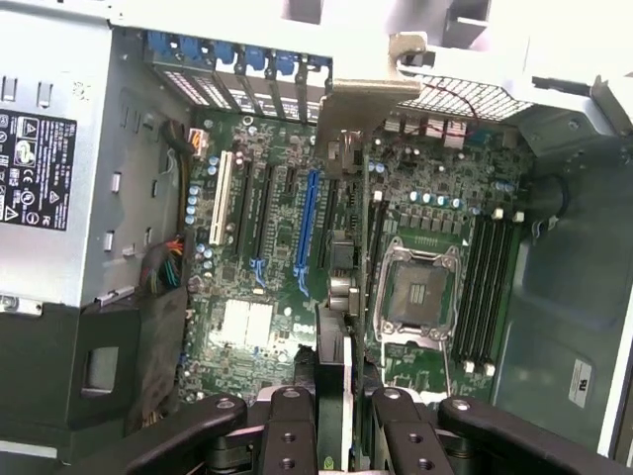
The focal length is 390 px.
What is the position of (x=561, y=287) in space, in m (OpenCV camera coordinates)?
(0.194, 0.036, 0.305)

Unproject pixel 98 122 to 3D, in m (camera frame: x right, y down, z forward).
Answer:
(-0.125, -0.069, 0.222)

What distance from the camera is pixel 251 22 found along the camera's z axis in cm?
21.1

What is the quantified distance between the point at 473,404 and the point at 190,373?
13.13 inches

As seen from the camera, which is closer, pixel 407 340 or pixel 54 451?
pixel 54 451

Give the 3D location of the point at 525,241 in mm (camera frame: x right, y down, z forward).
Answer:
(200, 0, 368)

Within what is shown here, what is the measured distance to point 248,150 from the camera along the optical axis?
0.366 m

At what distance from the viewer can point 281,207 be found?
0.369 meters

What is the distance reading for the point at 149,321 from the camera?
27.5 cm

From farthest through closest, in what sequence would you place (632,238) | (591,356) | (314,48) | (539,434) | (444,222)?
(444,222) → (591,356) → (632,238) → (314,48) → (539,434)

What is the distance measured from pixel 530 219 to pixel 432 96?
16.3 centimetres

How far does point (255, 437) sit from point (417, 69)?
20.3 cm

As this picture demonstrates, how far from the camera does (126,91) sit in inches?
9.56

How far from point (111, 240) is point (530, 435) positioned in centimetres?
25.1

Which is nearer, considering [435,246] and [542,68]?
[542,68]

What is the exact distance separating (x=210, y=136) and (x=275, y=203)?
0.088 m

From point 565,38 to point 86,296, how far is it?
0.477 metres

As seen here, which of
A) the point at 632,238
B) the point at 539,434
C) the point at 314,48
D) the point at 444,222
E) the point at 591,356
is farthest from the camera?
the point at 444,222

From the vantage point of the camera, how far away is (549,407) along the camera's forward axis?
29.7 centimetres

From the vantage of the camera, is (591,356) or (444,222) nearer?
(591,356)

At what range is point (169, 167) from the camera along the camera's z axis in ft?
1.067

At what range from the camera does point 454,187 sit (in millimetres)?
371

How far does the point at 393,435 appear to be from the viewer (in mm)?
84
